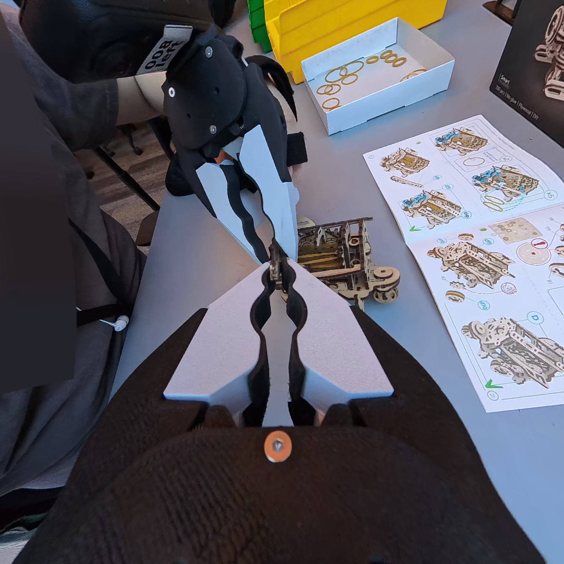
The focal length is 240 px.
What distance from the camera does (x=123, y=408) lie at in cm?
6.1

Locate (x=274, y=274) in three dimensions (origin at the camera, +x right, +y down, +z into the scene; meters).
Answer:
(-0.004, -0.004, 0.124)

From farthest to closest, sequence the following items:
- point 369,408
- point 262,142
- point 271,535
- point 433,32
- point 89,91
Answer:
1. point 433,32
2. point 89,91
3. point 262,142
4. point 369,408
5. point 271,535

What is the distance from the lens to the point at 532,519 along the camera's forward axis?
0.140 m

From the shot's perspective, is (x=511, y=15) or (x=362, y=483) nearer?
(x=362, y=483)

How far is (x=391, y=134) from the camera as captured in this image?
318mm

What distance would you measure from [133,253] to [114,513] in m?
0.380

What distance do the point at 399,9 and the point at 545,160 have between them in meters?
0.360

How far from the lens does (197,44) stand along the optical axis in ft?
0.494

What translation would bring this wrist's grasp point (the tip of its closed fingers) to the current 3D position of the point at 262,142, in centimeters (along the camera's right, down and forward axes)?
(-1.2, -8.3, 1.0)

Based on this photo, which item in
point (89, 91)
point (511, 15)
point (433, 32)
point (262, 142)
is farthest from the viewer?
point (433, 32)

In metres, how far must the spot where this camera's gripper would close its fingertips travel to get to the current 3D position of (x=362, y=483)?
0.121

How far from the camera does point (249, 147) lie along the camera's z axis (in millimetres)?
167

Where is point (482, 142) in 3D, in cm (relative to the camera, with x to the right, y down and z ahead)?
(22.7, -15.8, 26.8)

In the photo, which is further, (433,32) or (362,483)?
(433,32)

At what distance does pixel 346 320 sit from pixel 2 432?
283 mm

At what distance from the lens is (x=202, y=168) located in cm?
18.8

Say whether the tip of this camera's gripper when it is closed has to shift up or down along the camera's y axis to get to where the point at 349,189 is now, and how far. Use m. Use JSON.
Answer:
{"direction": "up", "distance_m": 0.103}

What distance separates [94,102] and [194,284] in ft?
0.824

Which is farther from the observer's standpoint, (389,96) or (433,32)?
(433,32)

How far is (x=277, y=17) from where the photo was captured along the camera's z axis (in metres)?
0.498

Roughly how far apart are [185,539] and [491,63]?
53.6cm

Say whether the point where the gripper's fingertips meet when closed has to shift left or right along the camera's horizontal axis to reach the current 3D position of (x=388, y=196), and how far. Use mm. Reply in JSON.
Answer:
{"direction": "right", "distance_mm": 124}

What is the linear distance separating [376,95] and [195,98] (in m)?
0.270

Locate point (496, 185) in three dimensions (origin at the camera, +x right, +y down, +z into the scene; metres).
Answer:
(0.211, -0.095, 0.233)

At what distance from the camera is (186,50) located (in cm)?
15.3

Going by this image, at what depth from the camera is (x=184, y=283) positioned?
0.308 metres
